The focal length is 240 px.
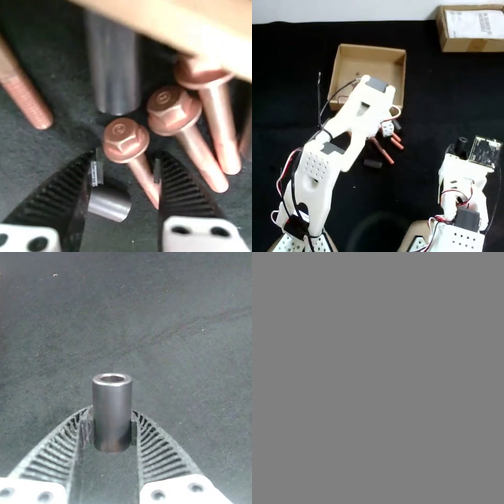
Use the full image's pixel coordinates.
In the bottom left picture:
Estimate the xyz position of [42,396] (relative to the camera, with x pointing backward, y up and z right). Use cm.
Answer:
(-19.9, -1.6, -7.0)

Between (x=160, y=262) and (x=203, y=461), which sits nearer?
(x=203, y=461)

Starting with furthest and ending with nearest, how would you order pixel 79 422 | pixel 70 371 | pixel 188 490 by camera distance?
1. pixel 70 371
2. pixel 79 422
3. pixel 188 490

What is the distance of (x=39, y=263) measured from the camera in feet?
0.970

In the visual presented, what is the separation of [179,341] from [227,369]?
49 mm

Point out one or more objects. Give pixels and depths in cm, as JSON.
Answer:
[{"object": "upright grey sleeve", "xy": [112, 409], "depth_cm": 11.1}]

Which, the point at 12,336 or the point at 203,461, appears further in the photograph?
the point at 12,336

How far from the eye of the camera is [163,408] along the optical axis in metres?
0.193

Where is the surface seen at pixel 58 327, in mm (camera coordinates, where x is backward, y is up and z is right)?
(-239, 51, -68)

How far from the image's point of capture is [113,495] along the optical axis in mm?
162

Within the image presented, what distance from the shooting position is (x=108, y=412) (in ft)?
0.365

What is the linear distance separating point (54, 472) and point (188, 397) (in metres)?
0.138

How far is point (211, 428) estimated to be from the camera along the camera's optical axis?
184 millimetres

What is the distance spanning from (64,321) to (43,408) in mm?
97

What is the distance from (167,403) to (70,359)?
0.096m

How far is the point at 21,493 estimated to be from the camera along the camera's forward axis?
0.236ft

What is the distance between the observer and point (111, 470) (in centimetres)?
17.0

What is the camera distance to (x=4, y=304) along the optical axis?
0.257 meters
